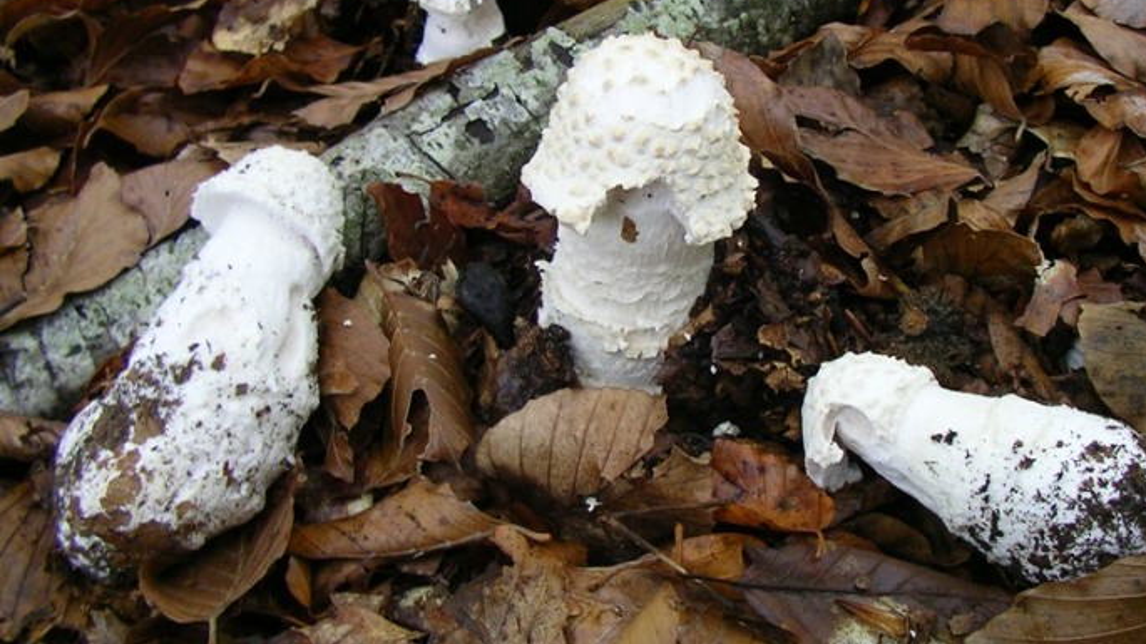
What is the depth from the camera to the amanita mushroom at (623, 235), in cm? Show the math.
Opposite edges: (725, 80), (574, 363)
Actual size across the line of sight ≈ 9.9 cm
Apparent size = √((725 − 574)² + (363 − 80)²) = 321 px
Focal length ≈ 1430 px
Distance = focal length × actual size ÷ apparent size = 1430 × 9.9 ÷ 321 = 44.1 cm
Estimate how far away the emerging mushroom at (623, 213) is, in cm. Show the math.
Opposite edges: (725, 80), (574, 363)
Actual size across the line of sight ≈ 9.9 cm
Apparent size = √((725 − 574)² + (363 − 80)²) = 321 px
Distance = focal length × actual size ÷ apparent size = 1430 × 9.9 ÷ 321 = 44.1 cm
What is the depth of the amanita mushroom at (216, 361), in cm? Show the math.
Opposite edges: (325, 163), (97, 579)
Actual size across the line of sight ≈ 13.5 cm
Apparent size = √((325 − 97)² + (579 − 163)²) = 474 px
Distance = focal length × actual size ÷ apparent size = 1430 × 13.5 ÷ 474 = 40.7 cm
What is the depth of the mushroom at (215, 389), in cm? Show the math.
Opposite edges: (327, 163), (98, 580)
Actual size across the line of sight ≈ 13.5 cm
Apparent size = √((327 − 98)² + (580 − 163)²) = 476 px
Distance = focal length × actual size ÷ apparent size = 1430 × 13.5 ÷ 476 = 40.6 cm
